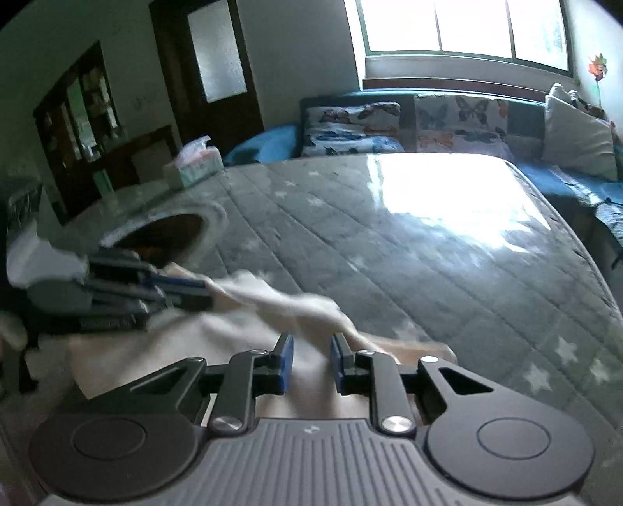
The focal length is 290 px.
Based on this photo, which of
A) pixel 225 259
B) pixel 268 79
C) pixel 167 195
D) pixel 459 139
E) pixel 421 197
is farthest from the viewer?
pixel 268 79

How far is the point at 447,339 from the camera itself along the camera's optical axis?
0.185 m

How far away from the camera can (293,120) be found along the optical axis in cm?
194.1

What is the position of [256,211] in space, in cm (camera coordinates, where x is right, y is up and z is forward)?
(-8.0, 8.5, 41.1)

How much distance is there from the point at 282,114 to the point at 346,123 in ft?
1.931

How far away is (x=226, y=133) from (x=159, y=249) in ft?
7.652

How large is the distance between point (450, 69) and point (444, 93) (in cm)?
84.3

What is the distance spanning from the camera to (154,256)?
1.203ft

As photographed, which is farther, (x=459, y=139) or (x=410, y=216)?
(x=459, y=139)

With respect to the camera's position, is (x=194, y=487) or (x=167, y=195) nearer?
(x=194, y=487)

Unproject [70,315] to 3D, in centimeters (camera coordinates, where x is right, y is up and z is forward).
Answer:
(-13.8, -2.6, 12.1)

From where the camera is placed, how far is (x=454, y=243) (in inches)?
10.70

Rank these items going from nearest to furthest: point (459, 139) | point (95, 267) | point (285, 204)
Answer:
point (95, 267) < point (285, 204) < point (459, 139)

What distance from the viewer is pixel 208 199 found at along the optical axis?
49.8 centimetres

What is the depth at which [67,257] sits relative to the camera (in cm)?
17.3

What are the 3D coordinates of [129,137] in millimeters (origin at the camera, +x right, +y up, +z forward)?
(-1824, 1324, 2263)

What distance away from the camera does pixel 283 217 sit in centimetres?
37.7

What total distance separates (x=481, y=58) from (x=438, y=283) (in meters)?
2.759

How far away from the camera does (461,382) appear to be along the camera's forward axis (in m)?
0.071

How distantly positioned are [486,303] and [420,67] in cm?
253.8

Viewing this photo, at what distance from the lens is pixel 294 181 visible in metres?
0.482

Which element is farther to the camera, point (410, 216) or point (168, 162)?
point (168, 162)

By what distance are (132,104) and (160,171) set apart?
802 millimetres
